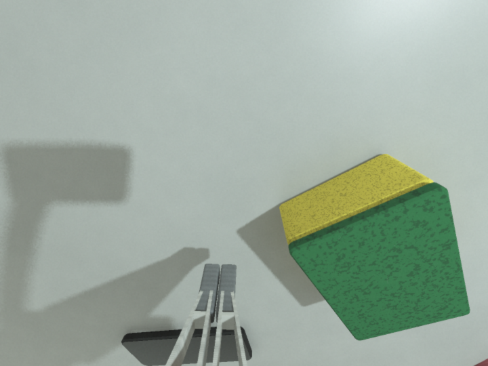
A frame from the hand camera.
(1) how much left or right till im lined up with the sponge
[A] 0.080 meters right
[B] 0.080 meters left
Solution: [A]
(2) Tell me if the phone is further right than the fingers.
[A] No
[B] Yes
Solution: [A]
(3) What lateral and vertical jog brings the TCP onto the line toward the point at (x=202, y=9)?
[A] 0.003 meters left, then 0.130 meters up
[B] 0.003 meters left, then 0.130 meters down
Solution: [A]
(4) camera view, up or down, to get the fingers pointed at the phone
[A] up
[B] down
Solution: [B]
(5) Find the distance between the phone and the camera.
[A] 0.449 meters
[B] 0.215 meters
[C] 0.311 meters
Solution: [B]
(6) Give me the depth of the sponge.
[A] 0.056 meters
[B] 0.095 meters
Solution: [B]
